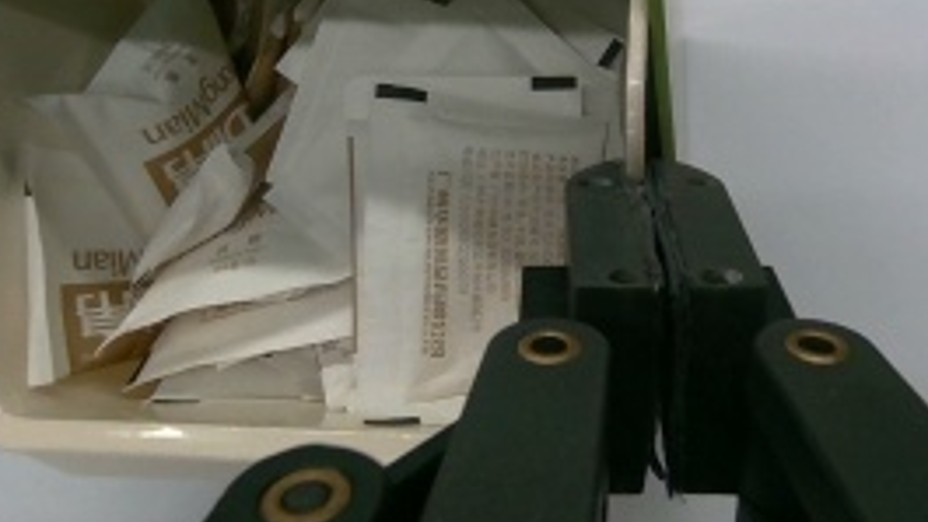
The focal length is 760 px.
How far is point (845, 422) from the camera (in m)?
0.062
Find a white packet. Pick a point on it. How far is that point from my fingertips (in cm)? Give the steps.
Where the fingertips would meet: at (635, 237), depth: about 11.2 cm
White packet: at (162, 110), depth: about 16.2 cm
Ahead = object depth - fingertip depth = 16.2 - 11.2 = 5.0 cm
Right of the fingertips: about -9.7 cm
Down from the fingertips: about -2.3 cm
Distance = sqrt(ahead^2 + right^2 + down^2) = sqrt(5.0^2 + (-9.7)^2 + (-2.3)^2) = 11.2 cm
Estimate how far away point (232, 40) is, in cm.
17.8
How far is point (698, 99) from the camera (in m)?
0.257
